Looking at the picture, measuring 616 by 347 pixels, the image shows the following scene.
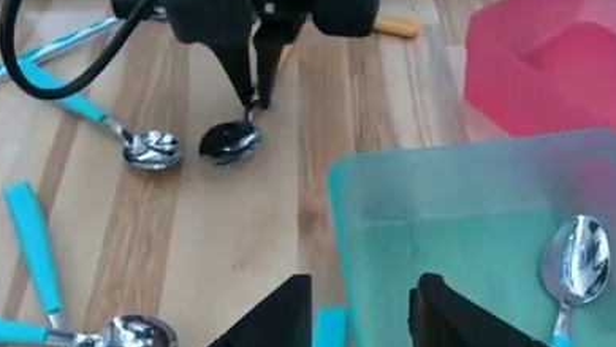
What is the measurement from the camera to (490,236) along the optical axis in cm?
34.2

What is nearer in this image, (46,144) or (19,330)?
(19,330)

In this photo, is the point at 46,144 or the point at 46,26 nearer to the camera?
the point at 46,144

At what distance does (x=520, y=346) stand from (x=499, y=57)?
342mm

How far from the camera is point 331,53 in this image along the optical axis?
466 mm

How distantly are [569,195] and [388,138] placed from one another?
13.4 centimetres

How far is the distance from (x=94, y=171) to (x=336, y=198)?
19.2 centimetres

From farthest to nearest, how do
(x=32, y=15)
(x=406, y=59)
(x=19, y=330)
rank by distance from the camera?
(x=32, y=15), (x=406, y=59), (x=19, y=330)

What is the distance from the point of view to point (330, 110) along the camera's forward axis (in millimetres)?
422

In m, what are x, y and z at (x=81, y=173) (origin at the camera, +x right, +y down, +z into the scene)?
(-0.171, 0.000, 0.390)

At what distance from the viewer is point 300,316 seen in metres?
0.084

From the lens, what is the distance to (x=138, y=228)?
1.172 feet

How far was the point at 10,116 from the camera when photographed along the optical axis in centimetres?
43.0

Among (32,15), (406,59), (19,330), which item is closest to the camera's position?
(19,330)

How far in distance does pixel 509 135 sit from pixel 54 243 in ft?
1.125

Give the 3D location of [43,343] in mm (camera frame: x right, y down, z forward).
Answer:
(-158, 101, 300)

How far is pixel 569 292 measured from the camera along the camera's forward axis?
0.305 m

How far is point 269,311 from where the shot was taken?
8.4 cm

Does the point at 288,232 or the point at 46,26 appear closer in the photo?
the point at 288,232

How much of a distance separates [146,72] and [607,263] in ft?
1.269

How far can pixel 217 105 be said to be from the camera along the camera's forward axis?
1.408 ft

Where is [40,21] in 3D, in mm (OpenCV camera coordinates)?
(-259, -147, 508)

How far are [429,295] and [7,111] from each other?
1.457ft
